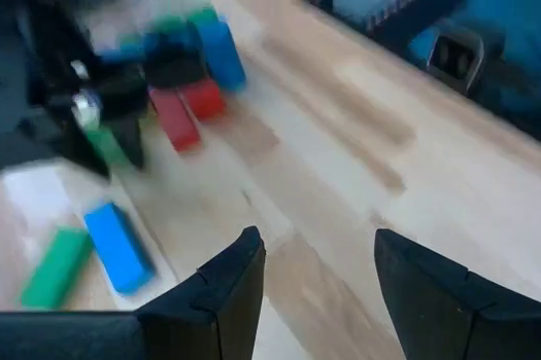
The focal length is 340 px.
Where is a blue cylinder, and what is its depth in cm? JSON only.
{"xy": [215, 37], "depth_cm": 28.5}
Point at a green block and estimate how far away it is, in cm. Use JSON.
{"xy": [53, 279], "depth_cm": 23.6}
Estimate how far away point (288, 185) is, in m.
0.268
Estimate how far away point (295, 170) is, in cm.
27.5
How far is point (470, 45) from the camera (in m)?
0.252
